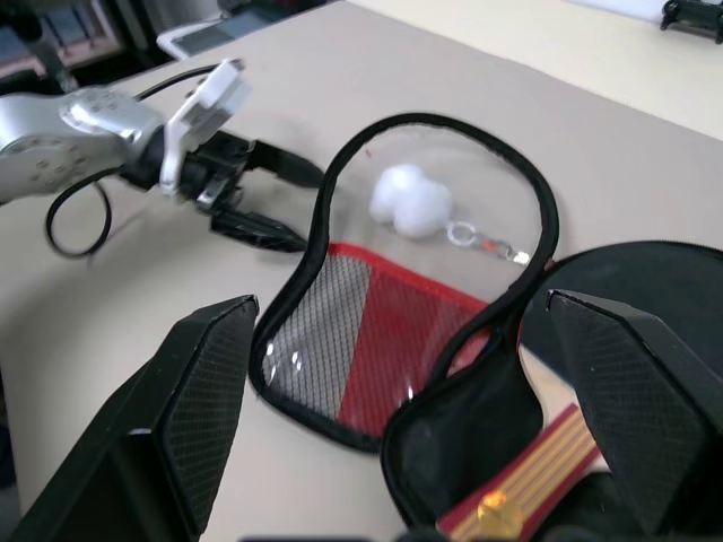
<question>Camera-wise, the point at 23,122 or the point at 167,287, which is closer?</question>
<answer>The point at 23,122.</answer>
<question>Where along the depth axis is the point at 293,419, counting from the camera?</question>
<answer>27 cm.</answer>
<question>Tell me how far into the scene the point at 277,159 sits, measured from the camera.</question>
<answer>38 cm.</answer>
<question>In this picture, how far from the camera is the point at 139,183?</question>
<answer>35 cm.</answer>
